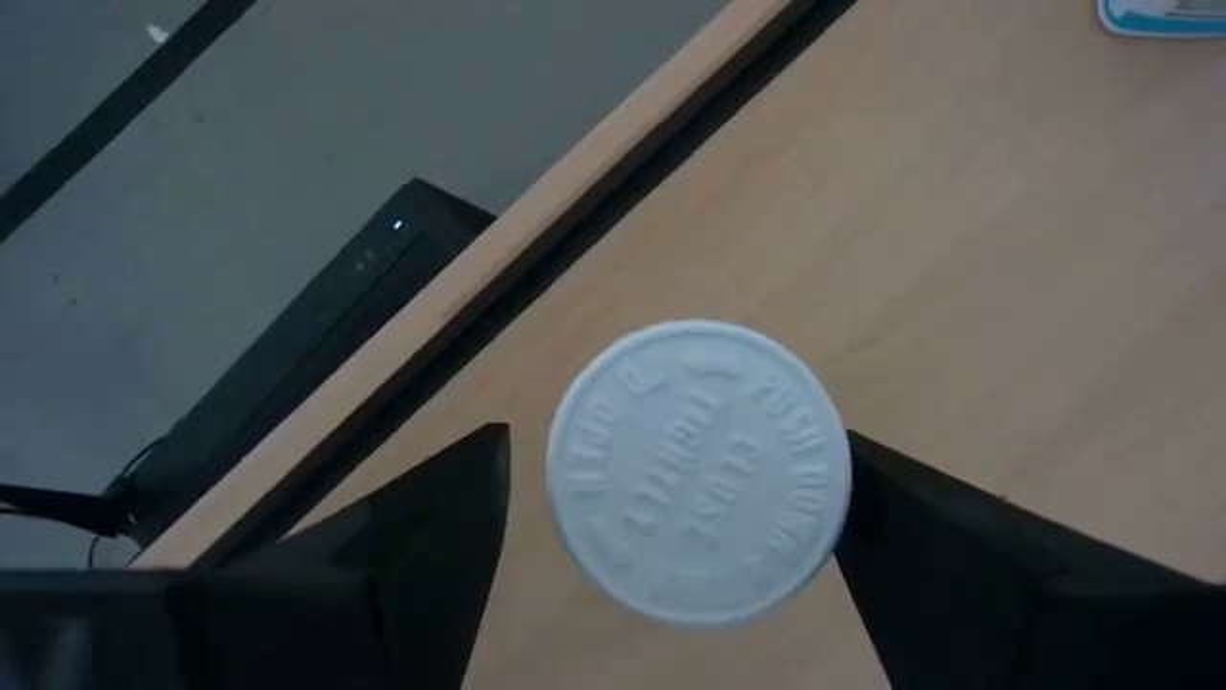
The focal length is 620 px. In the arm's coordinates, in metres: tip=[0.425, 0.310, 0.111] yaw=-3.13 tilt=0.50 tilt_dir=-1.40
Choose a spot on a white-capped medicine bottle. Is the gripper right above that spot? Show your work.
White-capped medicine bottle: at (700, 470)
Going straight down, the gripper lands at: (674, 459)
Error right in the image ≈ 0.003 m
Error up in the image ≈ -0.001 m
Image right, in the arm's axes = (cos(yaw), sin(yaw)) = (cos(-3.13), sin(-3.13)) = (-1.000, -0.012)
Image up, in the arm's axes = (-sin(yaw), cos(yaw)) = (0.012, -1.000)
Move = error right × image right + error up × image up = 0.003 × (-1.000, -0.012) + (-0.001) × (0.012, -1.000) = (-0.003, 0.001) m
Goal = tip + move = (0.425, 0.310) + (-0.003, 0.001) = (0.422, 0.311) m
Distance to move = √((-0.003)² + 0.001²) = 0.003 m
Lined up (within 0.02 m)? 0.003 < 0.02, so yes
